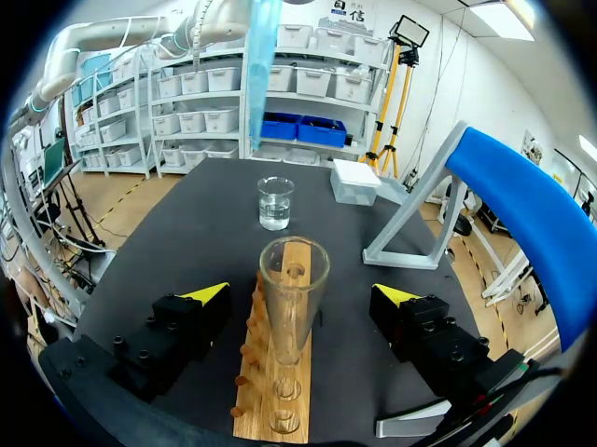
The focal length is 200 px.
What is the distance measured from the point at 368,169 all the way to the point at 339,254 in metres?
0.285

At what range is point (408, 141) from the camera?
2.029 metres

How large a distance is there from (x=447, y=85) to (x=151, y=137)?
11.738 ft

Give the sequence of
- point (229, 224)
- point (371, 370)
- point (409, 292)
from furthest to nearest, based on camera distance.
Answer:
point (229, 224) > point (409, 292) > point (371, 370)

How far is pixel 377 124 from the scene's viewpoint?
141.2cm

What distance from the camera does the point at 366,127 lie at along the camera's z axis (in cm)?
188.8

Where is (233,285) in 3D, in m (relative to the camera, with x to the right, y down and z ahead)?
(-0.101, 0.101, 0.265)

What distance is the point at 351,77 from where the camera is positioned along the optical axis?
48.24 inches

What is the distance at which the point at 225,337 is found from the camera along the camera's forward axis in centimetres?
19.9

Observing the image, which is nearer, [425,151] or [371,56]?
[371,56]

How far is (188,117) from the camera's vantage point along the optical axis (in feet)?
5.008

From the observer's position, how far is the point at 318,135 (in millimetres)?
1543

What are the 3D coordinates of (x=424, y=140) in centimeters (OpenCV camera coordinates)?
(154.1, -97.0, 199.4)

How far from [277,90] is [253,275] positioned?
5.192 ft

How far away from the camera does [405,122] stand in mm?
1896

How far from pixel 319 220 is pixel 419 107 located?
7.537 ft

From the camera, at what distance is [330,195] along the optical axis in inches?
19.67

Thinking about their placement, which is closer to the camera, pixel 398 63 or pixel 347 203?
pixel 347 203

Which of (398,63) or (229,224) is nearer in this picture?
(229,224)

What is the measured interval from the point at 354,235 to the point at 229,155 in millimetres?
1728

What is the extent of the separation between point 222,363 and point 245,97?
1771mm

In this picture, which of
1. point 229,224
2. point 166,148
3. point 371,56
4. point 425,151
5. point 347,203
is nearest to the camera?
point 229,224

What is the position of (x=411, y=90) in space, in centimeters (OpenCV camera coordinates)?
(125.1, -144.7, 164.9)
